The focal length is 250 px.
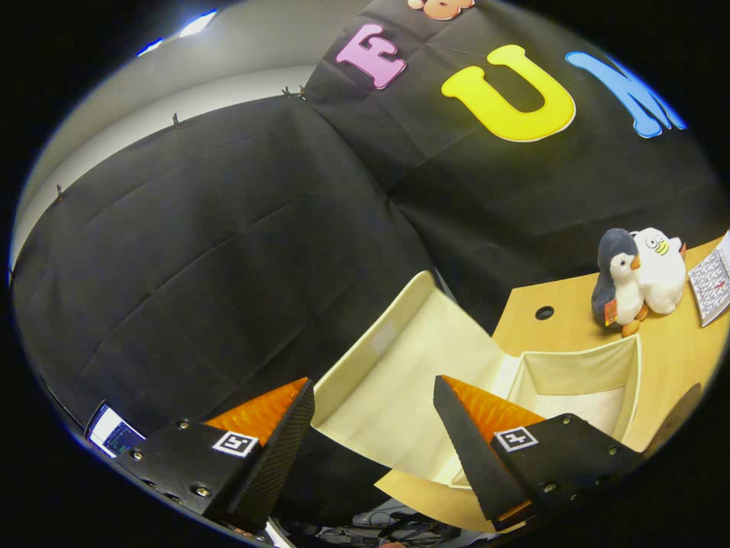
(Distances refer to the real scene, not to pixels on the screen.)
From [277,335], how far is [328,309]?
184 mm

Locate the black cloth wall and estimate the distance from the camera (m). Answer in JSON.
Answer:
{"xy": [222, 251], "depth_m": 0.617}

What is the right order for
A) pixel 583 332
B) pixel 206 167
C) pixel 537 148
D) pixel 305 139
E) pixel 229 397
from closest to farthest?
pixel 583 332 → pixel 537 148 → pixel 229 397 → pixel 206 167 → pixel 305 139

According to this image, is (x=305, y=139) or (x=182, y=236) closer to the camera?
(x=182, y=236)

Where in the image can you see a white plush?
(663, 270)

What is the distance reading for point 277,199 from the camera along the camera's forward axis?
0.729 metres

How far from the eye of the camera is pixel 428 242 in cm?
100.5

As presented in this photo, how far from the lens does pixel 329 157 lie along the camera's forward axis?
0.853m

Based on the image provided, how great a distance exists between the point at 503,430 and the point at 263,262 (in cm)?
70.7

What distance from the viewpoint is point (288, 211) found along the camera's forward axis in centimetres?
74.0

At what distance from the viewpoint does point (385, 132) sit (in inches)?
30.60

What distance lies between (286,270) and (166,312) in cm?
37.9

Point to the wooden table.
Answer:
[671,358]

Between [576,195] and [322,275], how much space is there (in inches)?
31.24

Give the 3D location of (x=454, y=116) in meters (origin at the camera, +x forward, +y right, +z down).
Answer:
(0.563, 0.256, -0.538)

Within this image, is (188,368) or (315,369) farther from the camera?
(315,369)

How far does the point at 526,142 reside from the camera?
1.528ft

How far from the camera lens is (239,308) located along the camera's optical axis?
0.613 meters

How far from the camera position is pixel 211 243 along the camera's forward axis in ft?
1.974

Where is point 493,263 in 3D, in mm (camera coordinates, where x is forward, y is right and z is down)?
(831, 468, -47)
